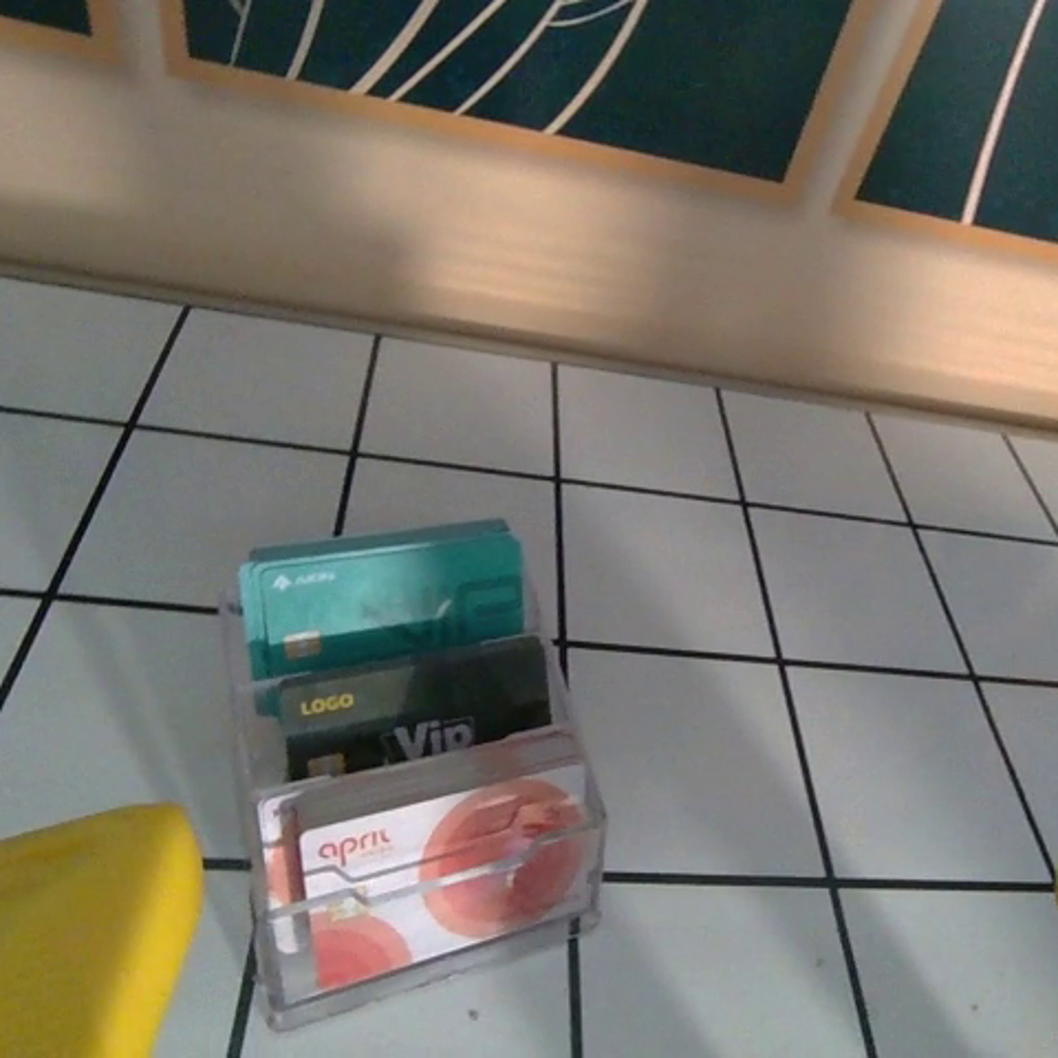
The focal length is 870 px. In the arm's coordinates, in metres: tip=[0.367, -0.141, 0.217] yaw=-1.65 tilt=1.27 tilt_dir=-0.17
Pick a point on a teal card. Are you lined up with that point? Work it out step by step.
Teal card: pixel (382, 602)
Spot straight below the gripper: below the image
Offset right in the image ≈ -0.043 m
Offset up in the image ≈ 0.144 m
Image right, in the arm's axes = (cos(yaw), sin(yaw)) = (cos(-1.65), sin(-1.65)) = (-0.079, -0.997)
Image up, in the arm's axes = (-sin(yaw), cos(yaw)) = (0.997, -0.079)
Move = offset right * image right + offset up * image up = -0.043 * (-0.079, -0.997) + 0.144 * (0.997, -0.079) = (0.147, 0.031) m
Goal = tip + move = (0.367, -0.141) + (0.147, 0.031) = (0.514, -0.110) m
Length of the move = sqrt(0.147^2 + 0.031^2) = 0.150 m
Lined up (within 0.02 m)? 0.150 >= 0.02, so no
